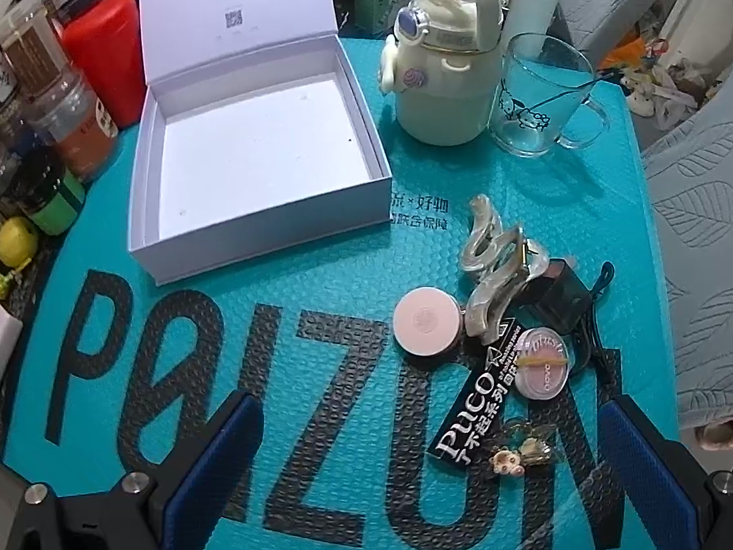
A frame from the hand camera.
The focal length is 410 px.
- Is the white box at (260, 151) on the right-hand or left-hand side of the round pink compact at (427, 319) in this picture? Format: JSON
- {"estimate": "left"}
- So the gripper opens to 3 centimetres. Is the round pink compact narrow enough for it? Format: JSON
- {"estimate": false}
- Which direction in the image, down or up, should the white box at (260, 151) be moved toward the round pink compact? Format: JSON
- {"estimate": "down"}
